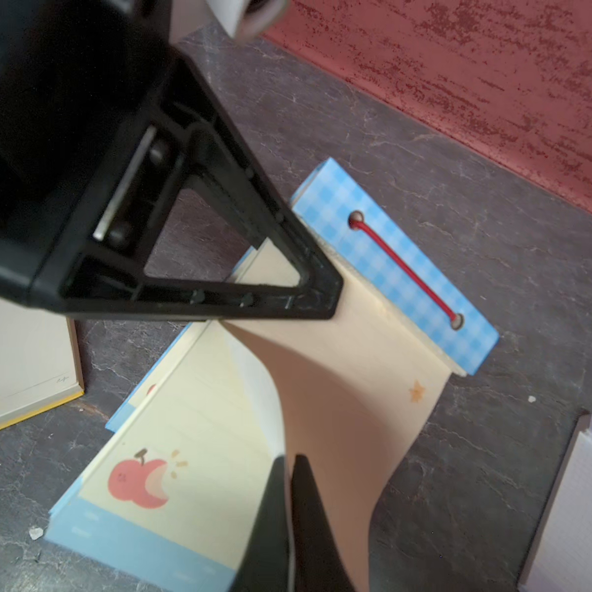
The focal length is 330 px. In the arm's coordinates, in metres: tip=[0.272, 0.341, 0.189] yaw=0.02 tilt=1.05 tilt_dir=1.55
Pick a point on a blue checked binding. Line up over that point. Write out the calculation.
Blue checked binding: at (397, 266)
Going straight down, the gripper lands at: (271, 507)
Gap right in the picture ≈ 0.035 m
Gap up in the picture ≈ 0.058 m
Picture right, in the arm's axes = (cos(yaw), sin(yaw)) = (cos(0.02), sin(0.02)) = (1.000, 0.020)
Picture up, in the arm's axes = (-sin(yaw), cos(yaw)) = (-0.020, 1.000)
Move = gap right * picture right + gap up * picture up = 0.035 * (1.000, 0.020) + 0.058 * (-0.020, 1.000) = (0.034, 0.059) m
Target = tip + move = (0.272, 0.341) + (0.034, 0.059) = (0.306, 0.400) m
Length of the move = sqrt(0.034^2 + 0.059^2) = 0.068 m
Lined up before moving (within 0.02 m)? 0.068 >= 0.02, so no
